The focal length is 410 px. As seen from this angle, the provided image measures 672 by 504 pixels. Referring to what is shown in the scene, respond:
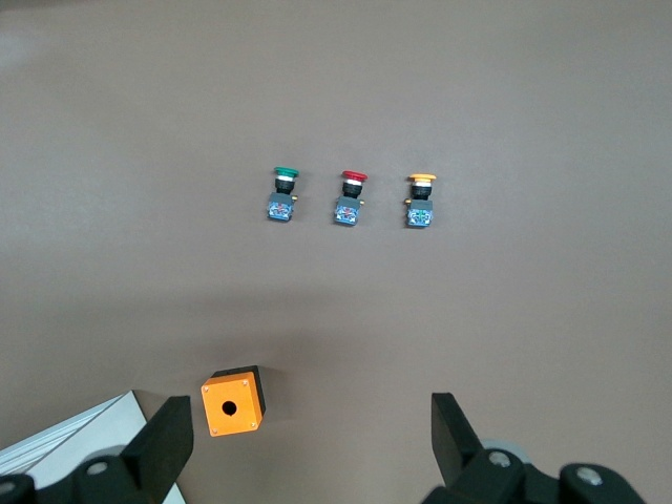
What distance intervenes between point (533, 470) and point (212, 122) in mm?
628

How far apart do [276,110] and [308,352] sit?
1.241 feet

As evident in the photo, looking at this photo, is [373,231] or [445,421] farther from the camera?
[373,231]

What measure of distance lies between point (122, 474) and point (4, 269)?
727mm

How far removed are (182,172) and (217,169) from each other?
5.6 centimetres

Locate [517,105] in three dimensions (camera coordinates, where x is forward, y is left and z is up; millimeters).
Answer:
(609, -269, 223)

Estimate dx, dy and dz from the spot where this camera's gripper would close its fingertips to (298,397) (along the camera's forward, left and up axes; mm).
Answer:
(486, 53, -171)

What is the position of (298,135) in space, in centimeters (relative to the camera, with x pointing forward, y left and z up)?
(62.1, 6.1, 18.0)

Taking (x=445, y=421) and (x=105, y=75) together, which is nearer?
(x=445, y=421)

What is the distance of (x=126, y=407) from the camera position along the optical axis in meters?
0.621

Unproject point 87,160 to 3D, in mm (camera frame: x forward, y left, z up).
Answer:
(631, 393, 147)

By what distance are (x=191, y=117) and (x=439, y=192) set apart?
0.398 metres

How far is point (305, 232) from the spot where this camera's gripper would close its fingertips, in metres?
0.478

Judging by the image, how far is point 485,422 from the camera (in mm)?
644

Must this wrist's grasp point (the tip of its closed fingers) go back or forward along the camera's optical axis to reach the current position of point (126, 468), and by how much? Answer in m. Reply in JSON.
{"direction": "back", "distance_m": 0.057}

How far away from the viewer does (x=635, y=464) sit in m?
0.642

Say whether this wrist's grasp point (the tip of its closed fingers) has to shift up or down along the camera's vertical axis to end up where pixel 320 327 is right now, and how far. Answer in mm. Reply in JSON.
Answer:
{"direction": "down", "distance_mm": 56}

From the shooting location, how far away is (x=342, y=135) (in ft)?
2.032

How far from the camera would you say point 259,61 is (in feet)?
2.015

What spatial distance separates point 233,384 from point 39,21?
24.72 inches

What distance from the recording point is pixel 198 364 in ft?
2.127

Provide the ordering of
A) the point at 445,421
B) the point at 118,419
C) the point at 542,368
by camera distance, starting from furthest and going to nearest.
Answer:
the point at 542,368 > the point at 118,419 > the point at 445,421

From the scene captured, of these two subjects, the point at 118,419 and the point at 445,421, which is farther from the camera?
the point at 118,419

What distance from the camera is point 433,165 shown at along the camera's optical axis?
61.9cm

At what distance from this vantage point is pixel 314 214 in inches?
24.76

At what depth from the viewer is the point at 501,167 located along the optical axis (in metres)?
0.616

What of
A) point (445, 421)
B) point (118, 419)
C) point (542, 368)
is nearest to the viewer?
point (445, 421)
